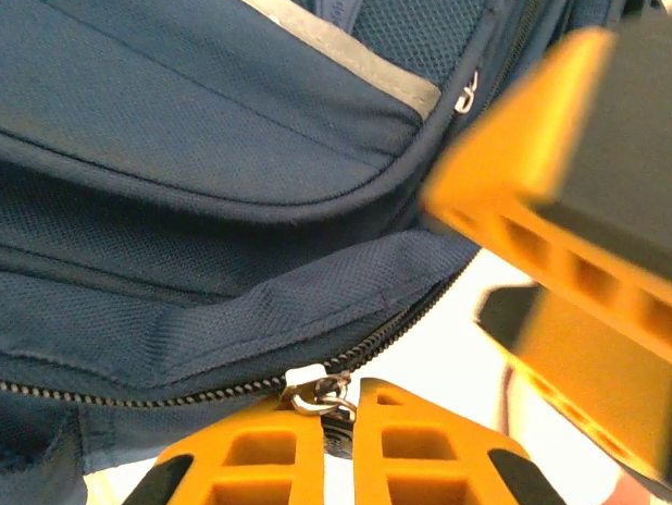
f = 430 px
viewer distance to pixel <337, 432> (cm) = 7.6
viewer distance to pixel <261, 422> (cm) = 7.3
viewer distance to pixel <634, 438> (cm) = 11.2
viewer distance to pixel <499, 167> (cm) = 6.4
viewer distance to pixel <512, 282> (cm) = 21.9
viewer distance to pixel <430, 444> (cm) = 7.2
